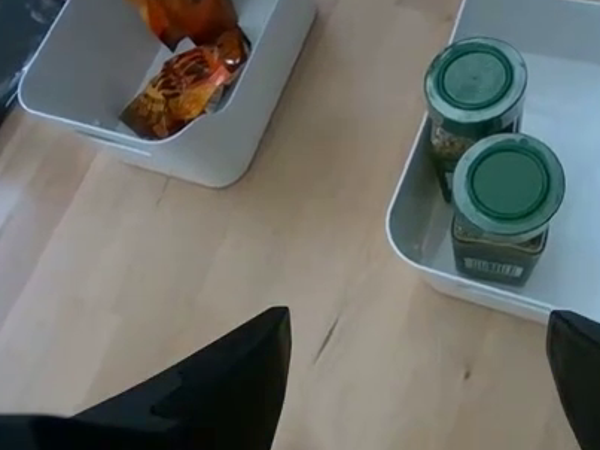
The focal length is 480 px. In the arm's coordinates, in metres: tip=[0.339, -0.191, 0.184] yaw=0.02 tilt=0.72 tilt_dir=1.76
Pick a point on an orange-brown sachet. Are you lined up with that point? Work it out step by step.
Orange-brown sachet: at (200, 72)
Where the gripper would land if lowered straight down: (430, 393)
Gap right in the image ~ -0.157 m
Gap up in the image ~ 0.228 m
Image right, in the arm's axes = (cos(yaw), sin(yaw)) = (cos(0.02), sin(0.02)) = (1.000, 0.020)
Image up, in the arm's axes = (-sin(yaw), cos(yaw)) = (-0.020, 1.000)
Move = gap right * image right + gap up * image up = -0.157 * (1.000, 0.020) + 0.228 * (-0.020, 1.000) = (-0.162, 0.225) m
Goal = tip + move = (0.339, -0.191) + (-0.162, 0.225) = (0.177, 0.034) m
Distance to move = sqrt((-0.162)**2 + 0.225**2) = 0.277 m
Lined up (within 0.02 m)? 0.277 >= 0.02, so no
